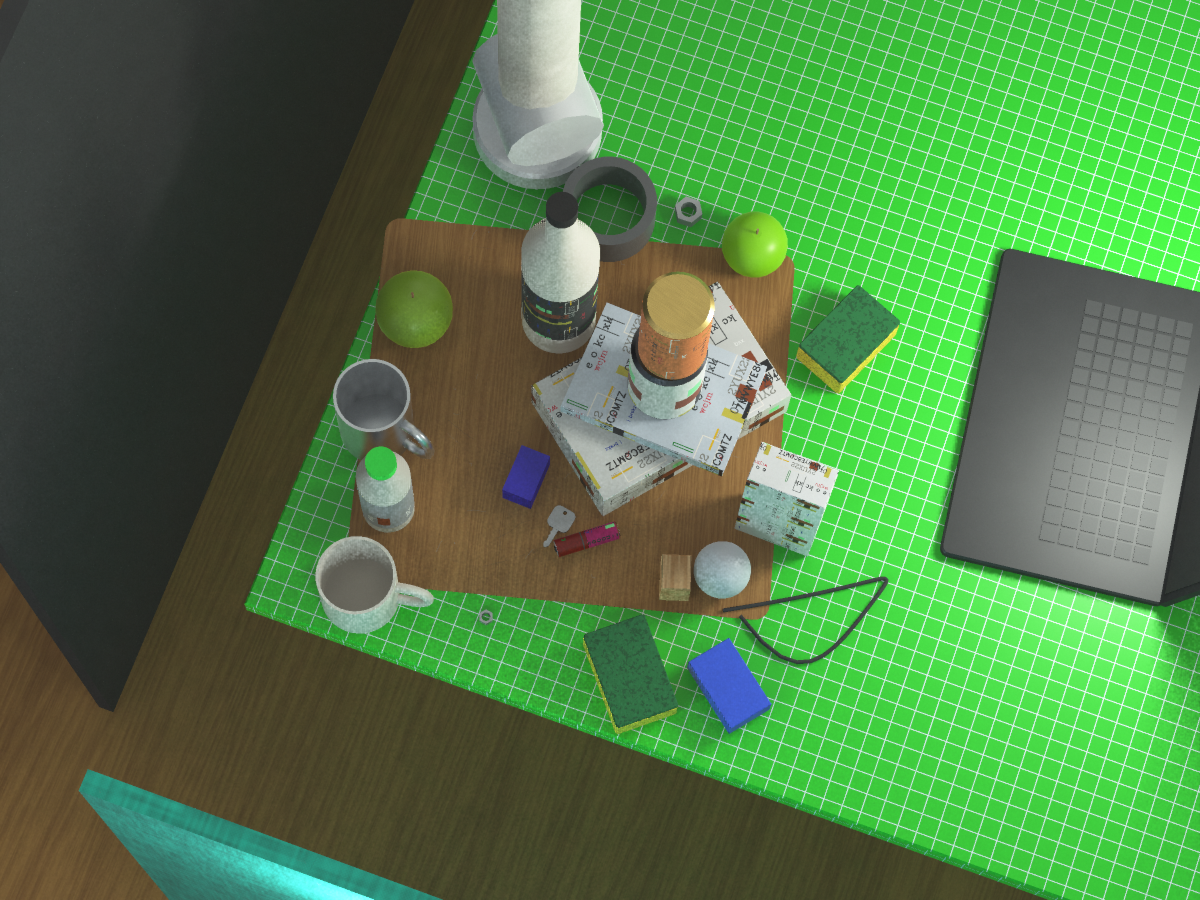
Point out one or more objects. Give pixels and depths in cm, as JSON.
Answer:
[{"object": "box", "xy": [785, 498], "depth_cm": 267.7}, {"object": "bottle", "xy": [559, 278], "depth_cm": 269.4}]

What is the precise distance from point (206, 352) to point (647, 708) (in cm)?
100.2

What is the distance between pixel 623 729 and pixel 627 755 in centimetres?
94.2

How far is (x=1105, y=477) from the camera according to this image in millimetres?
2844

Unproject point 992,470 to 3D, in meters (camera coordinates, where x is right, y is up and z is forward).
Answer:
(0.396, -0.021, 2.844)

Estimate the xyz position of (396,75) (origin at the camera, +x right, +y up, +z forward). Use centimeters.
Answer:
(-28.6, 52.6, 396.7)

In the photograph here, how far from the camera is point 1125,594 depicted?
280.9 centimetres

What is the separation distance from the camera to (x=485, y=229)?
2921 millimetres

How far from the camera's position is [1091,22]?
9.874ft

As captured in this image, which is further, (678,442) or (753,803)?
(753,803)

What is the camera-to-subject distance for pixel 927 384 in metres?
2.883

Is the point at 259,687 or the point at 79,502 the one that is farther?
the point at 259,687

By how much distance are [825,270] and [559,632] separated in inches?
18.62

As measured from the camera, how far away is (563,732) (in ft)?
12.113

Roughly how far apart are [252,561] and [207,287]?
0.499m

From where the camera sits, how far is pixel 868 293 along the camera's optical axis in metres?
2.870

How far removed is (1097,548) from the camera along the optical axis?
2822 mm
